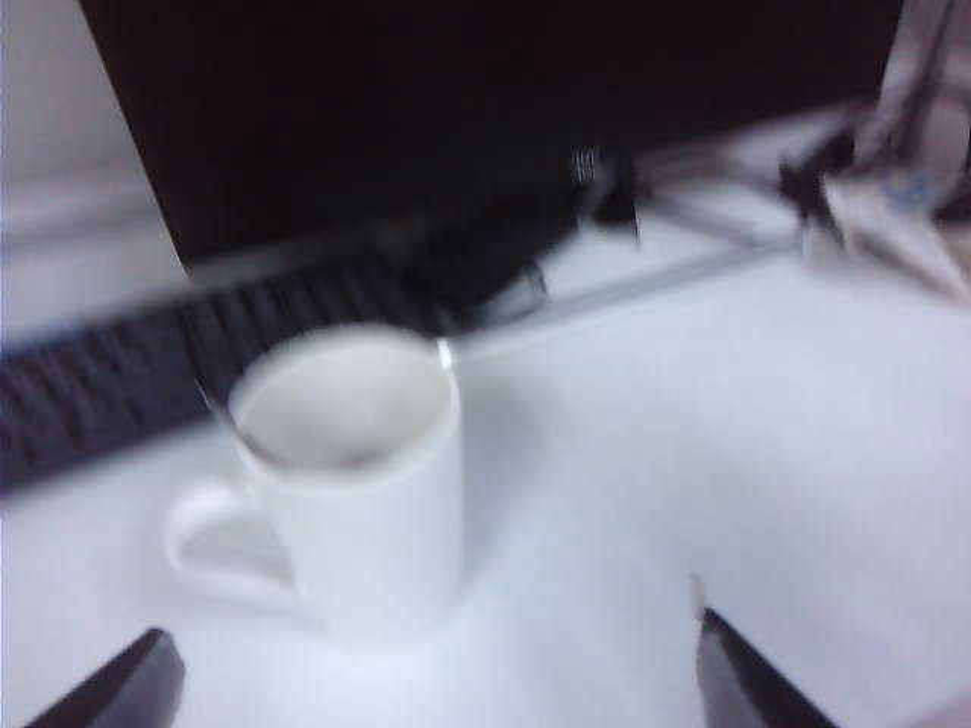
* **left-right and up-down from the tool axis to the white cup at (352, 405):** left: 2.3 inches / down: 3.4 inches
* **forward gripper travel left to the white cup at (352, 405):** 7.7 inches
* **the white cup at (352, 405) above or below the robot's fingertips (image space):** above
